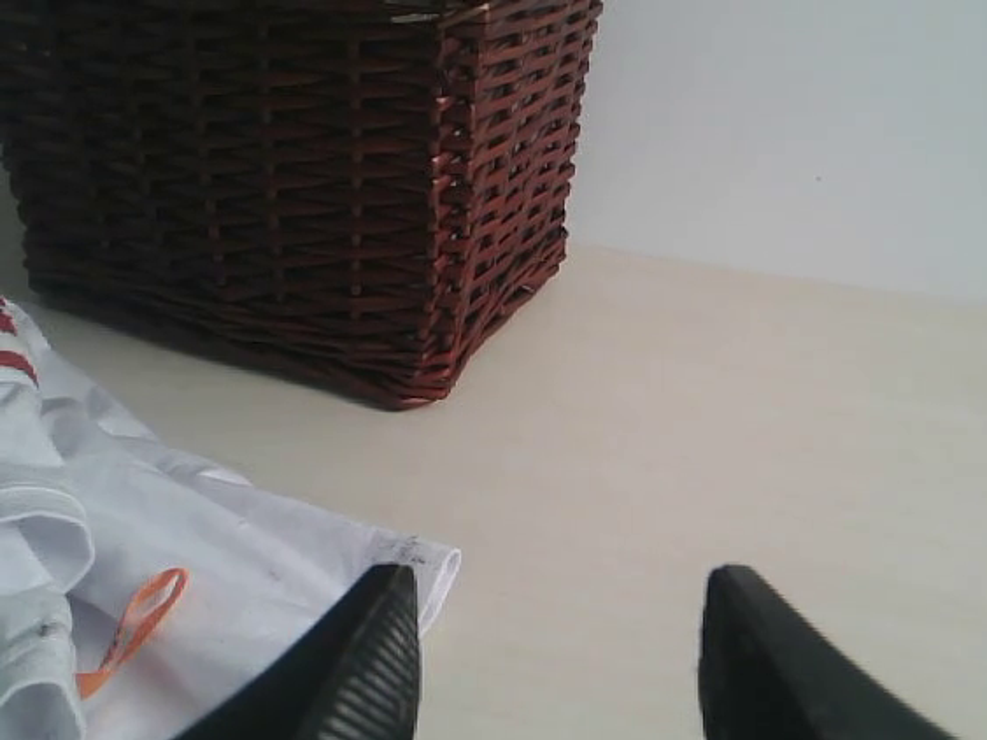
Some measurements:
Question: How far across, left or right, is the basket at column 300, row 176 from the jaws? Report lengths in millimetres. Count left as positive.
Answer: +117

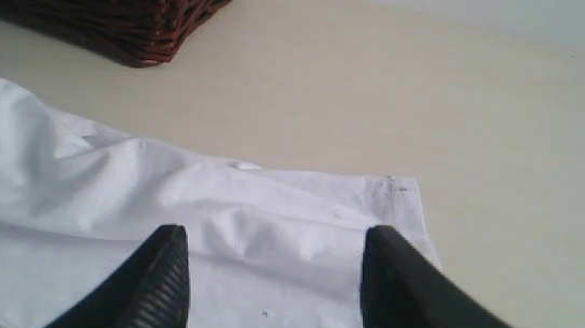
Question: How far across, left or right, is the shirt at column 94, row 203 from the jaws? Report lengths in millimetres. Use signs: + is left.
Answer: +106

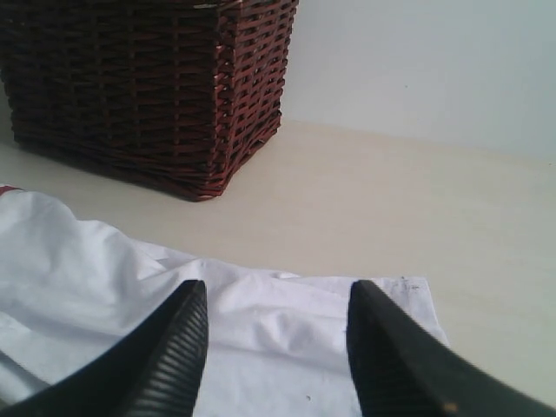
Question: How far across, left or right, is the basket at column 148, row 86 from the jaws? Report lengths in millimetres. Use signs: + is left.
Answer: +118

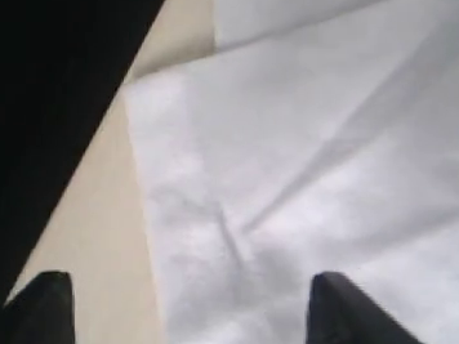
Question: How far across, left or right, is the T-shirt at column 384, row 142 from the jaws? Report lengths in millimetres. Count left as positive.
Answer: -51

